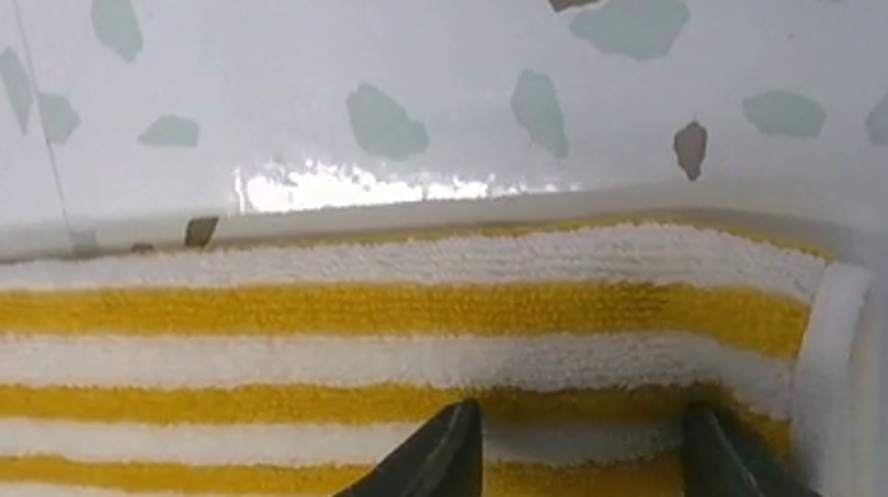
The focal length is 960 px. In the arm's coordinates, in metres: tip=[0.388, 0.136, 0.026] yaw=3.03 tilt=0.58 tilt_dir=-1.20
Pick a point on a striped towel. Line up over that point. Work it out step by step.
Striped towel: at (81, 430)
Where the gripper would land: (589, 415)
Offset right in the image ≈ -0.105 m
Offset up in the image ≈ -0.019 m
Image right, in the arm's axes = (cos(yaw), sin(yaw)) = (cos(3.03), sin(3.03)) = (-0.994, 0.111)
Image up, in the arm's axes = (-sin(yaw), cos(yaw)) = (-0.111, -0.994)
Move = offset right × image right + offset up × image up = -0.105 × (-0.994, 0.111) + (-0.019) × (-0.111, -0.994) = (0.106, 0.007) m
New position = tip + move = (0.388, 0.136) + (0.106, 0.007) = (0.494, 0.143) m
Length of the move = √(0.106² + 0.007²) = 0.106 m
Already lined up (within 0.02 m)? 0.106 ≥ 0.02, so no
